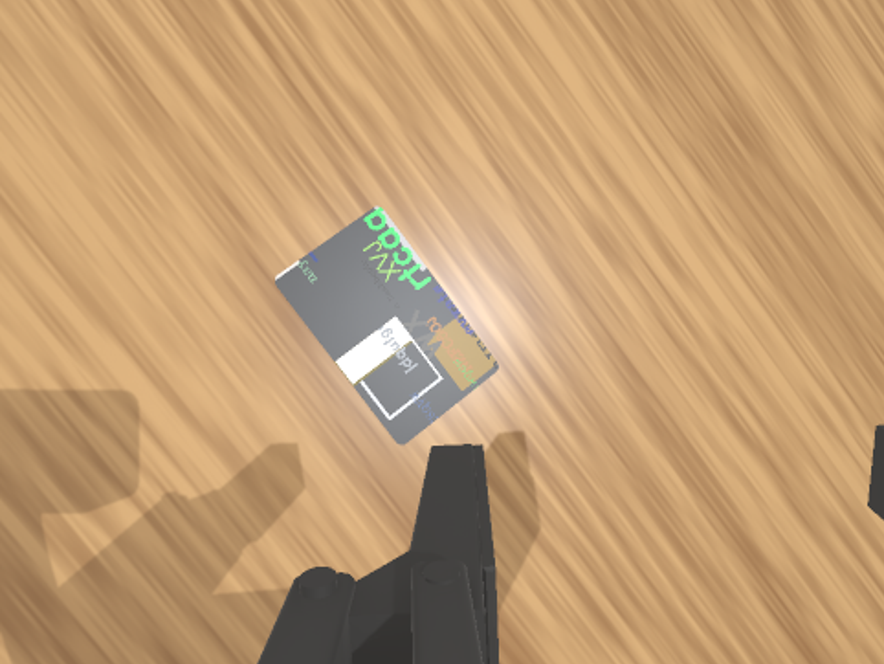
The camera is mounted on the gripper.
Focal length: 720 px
To land the fingertips on the spot at pixel (813, 8), translate the gripper 5.3 in right, 4.8 in up and 9.9 in forward.
Distance from the fingertips to the card: 7.1 in.
The sideways and vertical offset from the gripper's axis to the spot at pixel (818, 178) is 5.3 in right and 1.7 in up.
